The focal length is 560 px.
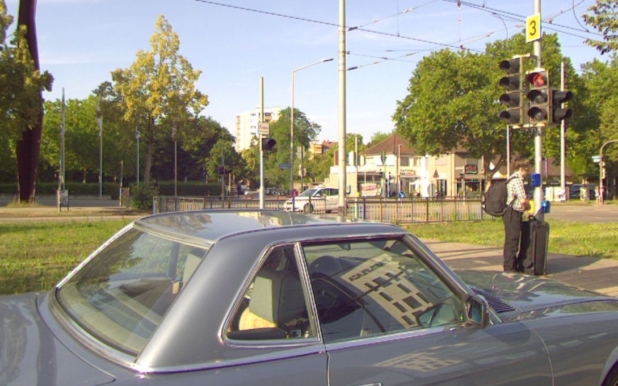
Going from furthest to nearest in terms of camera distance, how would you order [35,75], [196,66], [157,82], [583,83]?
[583,83] > [196,66] > [157,82] > [35,75]

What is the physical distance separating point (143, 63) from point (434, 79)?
3542 centimetres

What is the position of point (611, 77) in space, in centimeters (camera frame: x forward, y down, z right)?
(7011, -1319, 3543)

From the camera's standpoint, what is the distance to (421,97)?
55415 mm

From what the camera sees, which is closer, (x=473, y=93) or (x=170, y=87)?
(x=170, y=87)

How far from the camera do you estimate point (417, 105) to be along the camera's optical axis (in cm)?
5582

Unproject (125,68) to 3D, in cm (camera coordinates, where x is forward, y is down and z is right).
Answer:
(3065, -680, -1044)

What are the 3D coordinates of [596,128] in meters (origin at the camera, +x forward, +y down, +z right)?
(57.64, -6.14, 27.63)

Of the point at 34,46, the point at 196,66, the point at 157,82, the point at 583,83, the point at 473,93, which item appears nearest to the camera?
the point at 157,82

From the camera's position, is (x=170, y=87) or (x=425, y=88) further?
(x=425, y=88)

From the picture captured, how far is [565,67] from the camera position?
63391 millimetres

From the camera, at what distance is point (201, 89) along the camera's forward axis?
3245cm

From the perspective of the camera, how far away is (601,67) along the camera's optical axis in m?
71.6

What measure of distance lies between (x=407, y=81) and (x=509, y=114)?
176ft

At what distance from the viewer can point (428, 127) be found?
186 ft

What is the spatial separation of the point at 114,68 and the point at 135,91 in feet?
12.3

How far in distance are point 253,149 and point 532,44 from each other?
9.24 meters

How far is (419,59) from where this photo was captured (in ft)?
182

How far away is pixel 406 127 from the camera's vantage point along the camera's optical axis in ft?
202

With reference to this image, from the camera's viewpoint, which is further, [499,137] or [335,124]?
[499,137]

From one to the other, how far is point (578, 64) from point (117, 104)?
6639 centimetres

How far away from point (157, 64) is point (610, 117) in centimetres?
4428

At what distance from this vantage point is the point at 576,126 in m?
61.4
